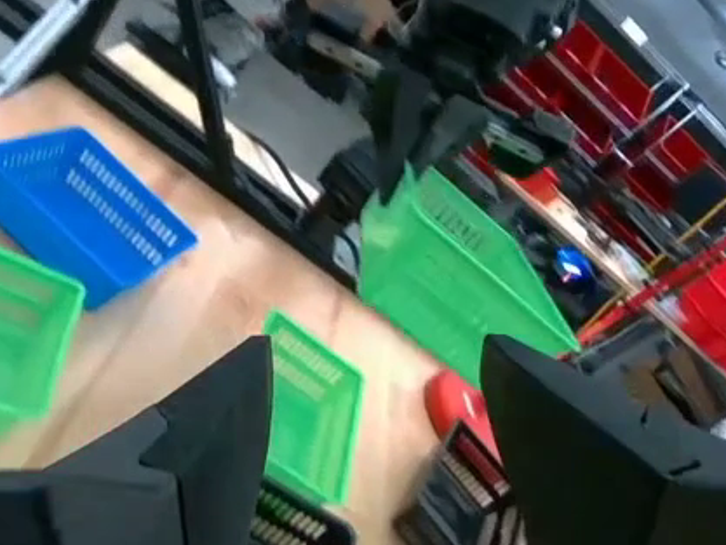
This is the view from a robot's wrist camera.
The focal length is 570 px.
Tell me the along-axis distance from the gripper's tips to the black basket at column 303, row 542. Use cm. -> 21 cm.
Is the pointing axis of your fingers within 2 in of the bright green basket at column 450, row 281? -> Nope.
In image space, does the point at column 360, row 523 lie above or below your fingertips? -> Below.
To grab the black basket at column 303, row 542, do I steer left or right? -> Left.
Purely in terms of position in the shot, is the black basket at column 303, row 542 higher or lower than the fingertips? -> Lower.
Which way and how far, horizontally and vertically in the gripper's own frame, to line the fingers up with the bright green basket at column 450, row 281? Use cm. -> Right: 6 cm, down: 6 cm.
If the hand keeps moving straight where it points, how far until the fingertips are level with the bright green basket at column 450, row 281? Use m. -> 0.18 m.
